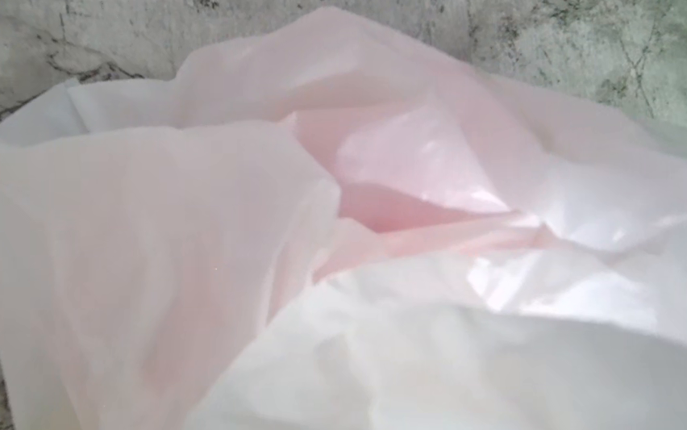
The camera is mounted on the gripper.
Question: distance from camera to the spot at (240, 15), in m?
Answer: 0.175m

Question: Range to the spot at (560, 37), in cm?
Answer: 27.3cm

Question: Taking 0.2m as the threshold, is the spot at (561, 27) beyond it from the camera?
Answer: yep

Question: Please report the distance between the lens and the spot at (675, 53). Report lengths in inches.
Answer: 12.9in

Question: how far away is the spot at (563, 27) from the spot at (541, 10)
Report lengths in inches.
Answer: 0.6in

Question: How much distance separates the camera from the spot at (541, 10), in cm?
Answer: 26.7cm

